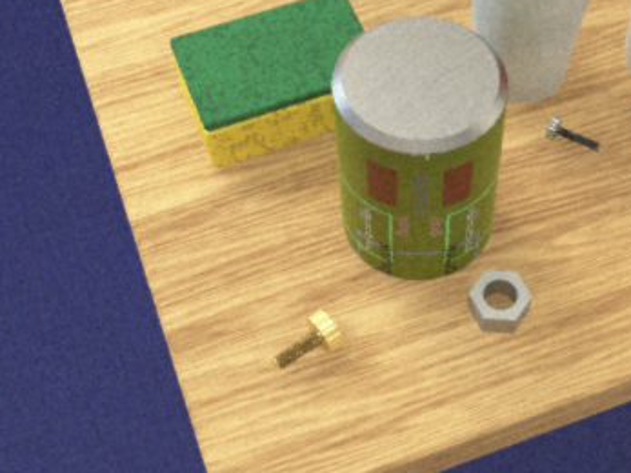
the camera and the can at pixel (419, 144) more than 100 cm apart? nope
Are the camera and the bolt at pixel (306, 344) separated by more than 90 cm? nope
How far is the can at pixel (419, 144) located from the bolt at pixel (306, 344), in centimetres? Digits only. 12
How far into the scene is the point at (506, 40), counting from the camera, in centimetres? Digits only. 58
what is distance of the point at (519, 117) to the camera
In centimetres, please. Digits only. 62
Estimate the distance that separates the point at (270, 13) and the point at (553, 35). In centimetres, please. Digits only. 15
